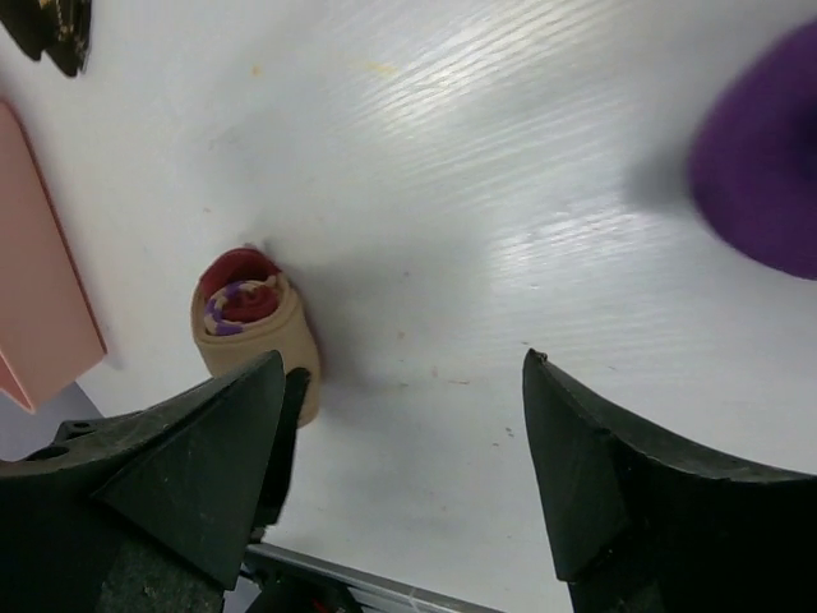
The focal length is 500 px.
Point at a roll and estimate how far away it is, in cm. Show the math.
Location: (249, 326)
Edge pixels: (203, 359), (308, 324)
Span in the image = √((308 - 203)² + (359 - 324)²) = 111 px
Actual span ≈ 6.1 cm
Distance = focal length · actual span / span in the image = 500 · 6.1 / 111 = 27.5 cm
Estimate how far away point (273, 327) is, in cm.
27.4
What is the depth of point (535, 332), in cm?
22.9
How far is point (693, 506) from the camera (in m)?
0.055
